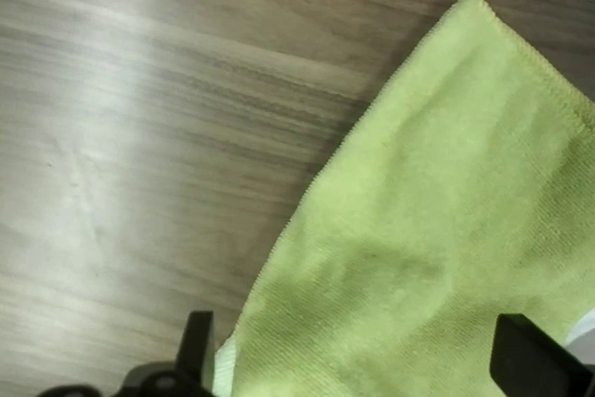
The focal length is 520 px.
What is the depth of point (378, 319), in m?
0.253
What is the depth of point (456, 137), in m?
0.260
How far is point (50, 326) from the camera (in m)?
0.280
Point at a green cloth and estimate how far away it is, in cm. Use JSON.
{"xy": [461, 225], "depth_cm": 26.3}
